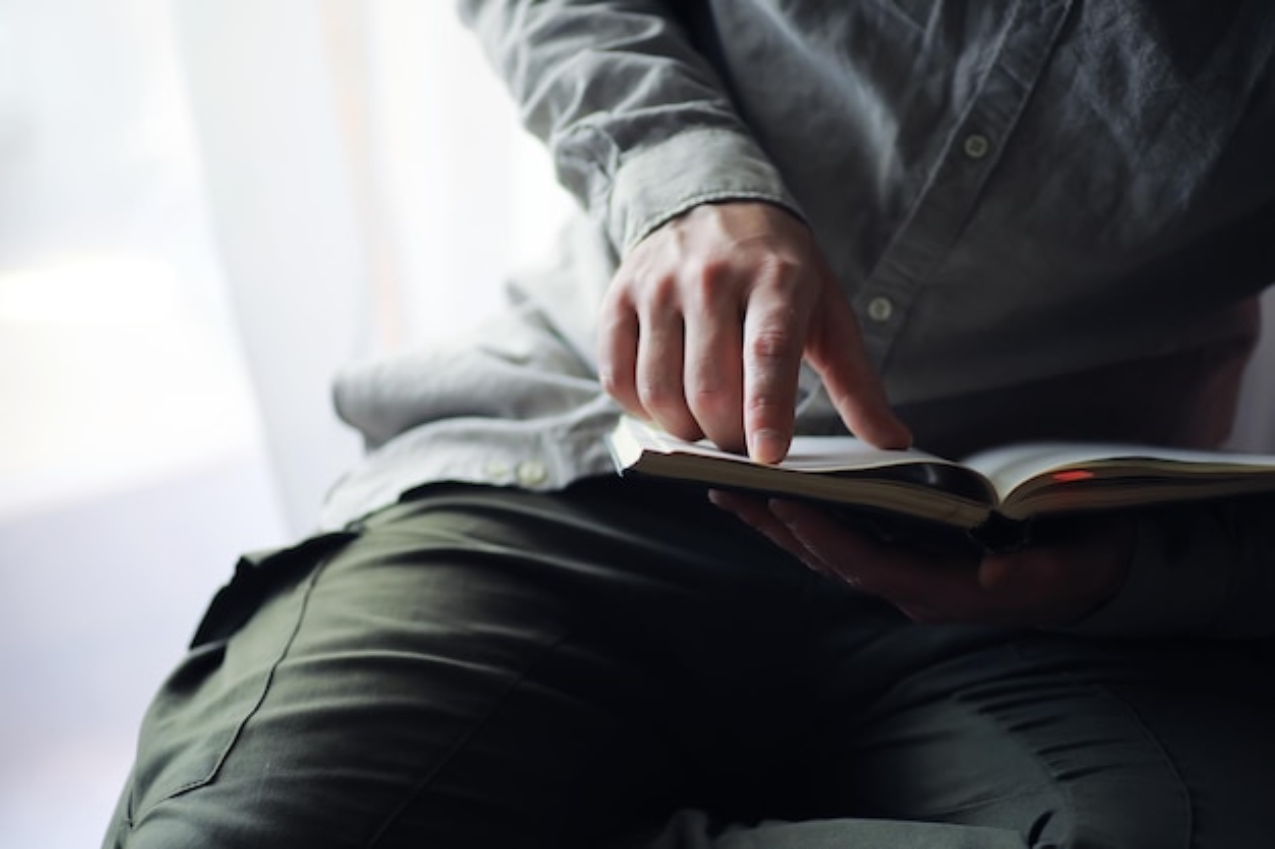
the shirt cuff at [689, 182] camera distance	95 centimeters
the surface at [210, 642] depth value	99 centimeters
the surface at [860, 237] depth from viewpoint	104 centimeters
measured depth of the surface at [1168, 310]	106 centimeters
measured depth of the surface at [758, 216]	92 centimeters
